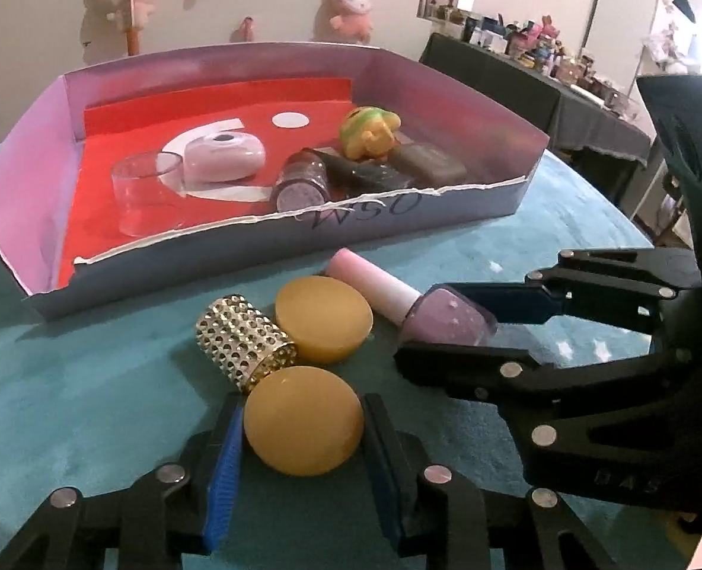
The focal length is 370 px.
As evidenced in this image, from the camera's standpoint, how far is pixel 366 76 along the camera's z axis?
34.9cm

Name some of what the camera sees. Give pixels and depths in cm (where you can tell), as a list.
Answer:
- pale pink oval case (225, 155): 19.7 cm
- shallow cardboard tray (245, 235): 13.7 cm
- clear plastic cup (145, 191)
- gold perforated cap (245, 350): 11.5 cm
- teal tabletop (8, 407): 9.0 cm

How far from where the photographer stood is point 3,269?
134mm

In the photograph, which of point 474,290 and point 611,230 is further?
point 611,230

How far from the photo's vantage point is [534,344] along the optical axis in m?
0.171

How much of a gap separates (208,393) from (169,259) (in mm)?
53

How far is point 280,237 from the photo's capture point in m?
0.150

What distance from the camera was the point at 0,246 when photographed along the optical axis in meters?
0.090

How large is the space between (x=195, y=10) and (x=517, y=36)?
4.439 ft

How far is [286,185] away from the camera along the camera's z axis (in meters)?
0.173

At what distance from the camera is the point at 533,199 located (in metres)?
0.290

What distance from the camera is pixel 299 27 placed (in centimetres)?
106.0

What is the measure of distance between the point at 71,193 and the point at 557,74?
1903 mm

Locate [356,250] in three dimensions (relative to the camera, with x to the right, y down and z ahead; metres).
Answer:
(0.003, -0.018, 0.189)

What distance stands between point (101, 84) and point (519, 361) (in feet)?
1.120

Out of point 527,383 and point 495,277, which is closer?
point 527,383

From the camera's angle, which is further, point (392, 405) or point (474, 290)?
point (474, 290)

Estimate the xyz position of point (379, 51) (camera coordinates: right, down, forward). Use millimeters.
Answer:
(38, -246, 331)
